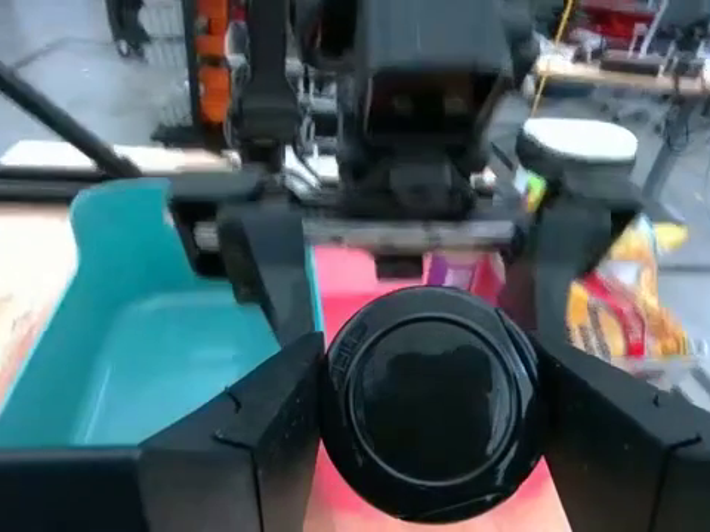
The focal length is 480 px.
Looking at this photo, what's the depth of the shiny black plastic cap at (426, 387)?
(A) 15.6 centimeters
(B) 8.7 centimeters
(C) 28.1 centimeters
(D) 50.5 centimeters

B

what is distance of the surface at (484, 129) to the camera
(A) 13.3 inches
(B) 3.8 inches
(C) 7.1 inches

C

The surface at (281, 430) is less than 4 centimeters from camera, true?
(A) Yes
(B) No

B

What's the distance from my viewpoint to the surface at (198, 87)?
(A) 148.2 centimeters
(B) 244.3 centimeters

B

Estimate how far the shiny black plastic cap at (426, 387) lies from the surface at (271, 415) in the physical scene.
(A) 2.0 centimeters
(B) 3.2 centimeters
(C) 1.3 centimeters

B

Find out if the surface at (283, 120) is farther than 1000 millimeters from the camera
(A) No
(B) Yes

A

